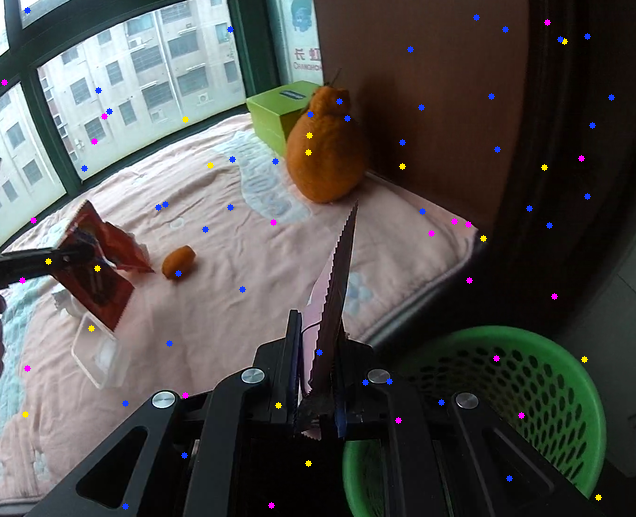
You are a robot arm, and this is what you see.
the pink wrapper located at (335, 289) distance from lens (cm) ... 9.8
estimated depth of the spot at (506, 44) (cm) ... 15.0
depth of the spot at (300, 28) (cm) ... 78.1
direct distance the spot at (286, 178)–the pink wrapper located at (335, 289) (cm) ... 36.1
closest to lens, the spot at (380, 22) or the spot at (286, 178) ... spot at (380, 22)
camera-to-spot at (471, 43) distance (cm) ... 17.6
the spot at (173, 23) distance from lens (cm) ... 50.6
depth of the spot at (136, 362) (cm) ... 23.7
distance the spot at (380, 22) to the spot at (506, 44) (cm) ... 15.1
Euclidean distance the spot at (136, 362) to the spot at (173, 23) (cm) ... 80.6
